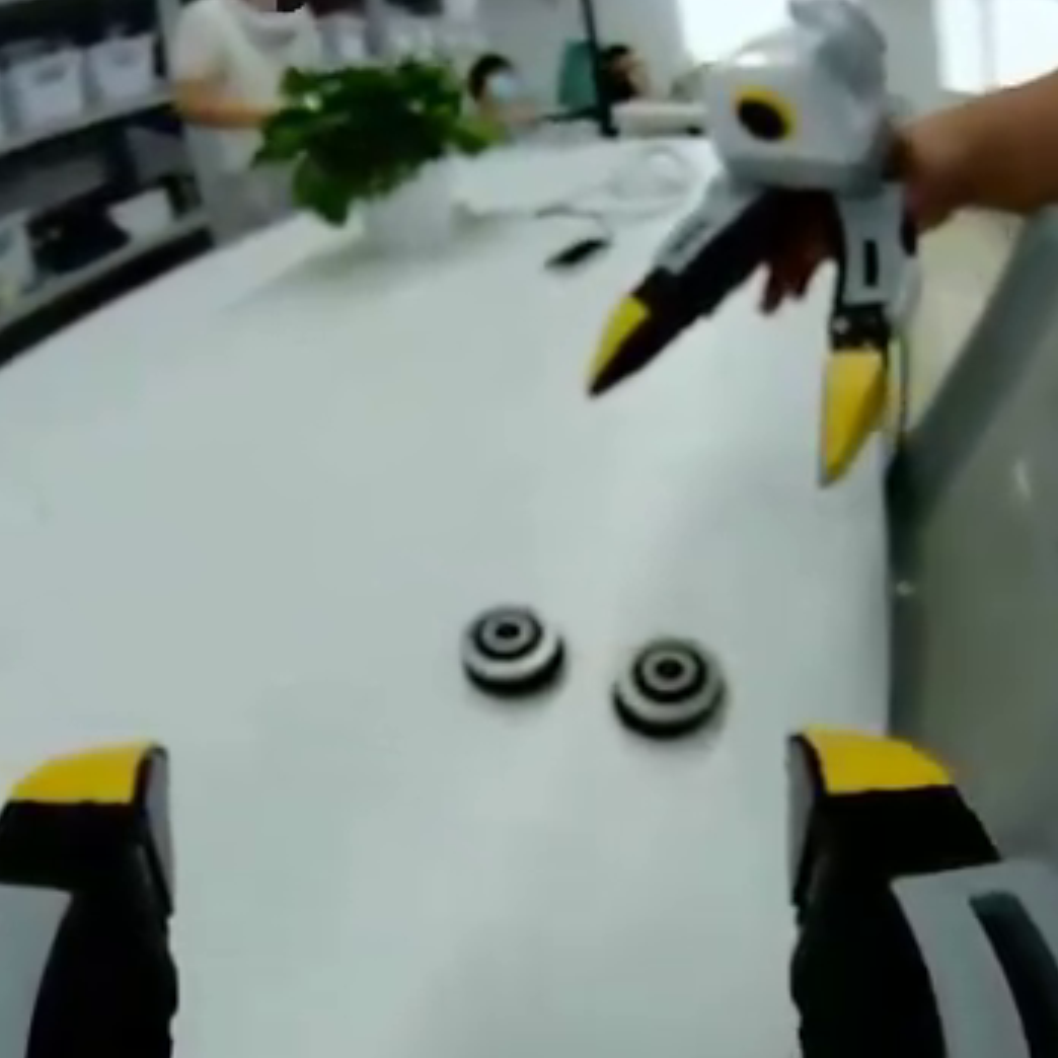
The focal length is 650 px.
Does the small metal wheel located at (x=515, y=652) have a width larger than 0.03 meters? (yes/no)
yes
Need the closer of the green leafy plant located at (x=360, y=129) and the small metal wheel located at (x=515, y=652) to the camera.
small metal wheel
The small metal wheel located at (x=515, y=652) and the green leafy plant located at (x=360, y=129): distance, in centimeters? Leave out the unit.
74.0
